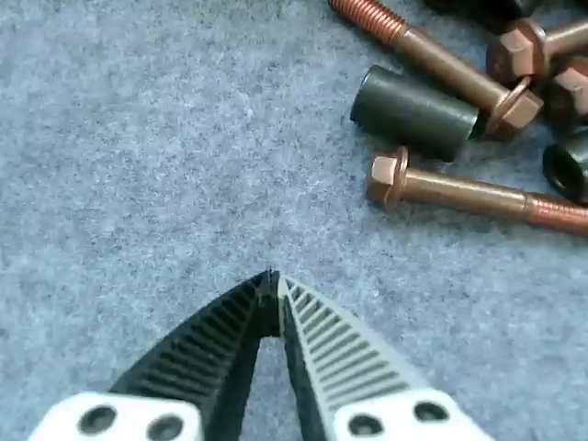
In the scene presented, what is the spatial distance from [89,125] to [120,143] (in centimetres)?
1.5

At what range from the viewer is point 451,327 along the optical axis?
0.145 m

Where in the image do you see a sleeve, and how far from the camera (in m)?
[413, 112], 0.140 m

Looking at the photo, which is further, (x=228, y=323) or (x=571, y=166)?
(x=571, y=166)

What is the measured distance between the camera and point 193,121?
6.27 inches

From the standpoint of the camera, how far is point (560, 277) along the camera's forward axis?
5.60 inches

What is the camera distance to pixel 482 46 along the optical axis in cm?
15.6

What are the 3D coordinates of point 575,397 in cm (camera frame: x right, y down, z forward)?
(9.5, 6.0, 13.8)

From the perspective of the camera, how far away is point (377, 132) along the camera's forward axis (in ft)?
0.493

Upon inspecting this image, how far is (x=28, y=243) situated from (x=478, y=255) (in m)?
0.171

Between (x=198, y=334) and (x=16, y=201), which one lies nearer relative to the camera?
(x=198, y=334)

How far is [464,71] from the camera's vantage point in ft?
0.467

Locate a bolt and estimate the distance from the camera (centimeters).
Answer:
(459, 193), 14.1 centimeters

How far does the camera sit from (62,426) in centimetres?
6.8

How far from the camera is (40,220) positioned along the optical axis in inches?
6.46

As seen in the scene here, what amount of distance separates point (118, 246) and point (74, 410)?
0.314ft

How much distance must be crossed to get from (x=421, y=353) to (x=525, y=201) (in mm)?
63

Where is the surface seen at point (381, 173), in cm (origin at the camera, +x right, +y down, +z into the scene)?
(3.0, -1.6, 14.3)
